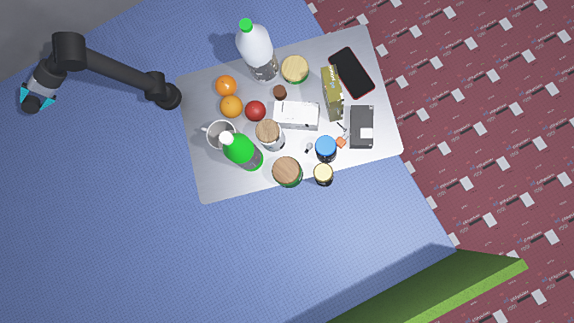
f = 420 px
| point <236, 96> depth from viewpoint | 1.24m |
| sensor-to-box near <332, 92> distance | 1.06m |
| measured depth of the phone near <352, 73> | 1.26m |
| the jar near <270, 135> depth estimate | 1.13m |
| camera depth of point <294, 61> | 1.26m |
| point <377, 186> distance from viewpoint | 1.20m |
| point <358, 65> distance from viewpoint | 1.26m |
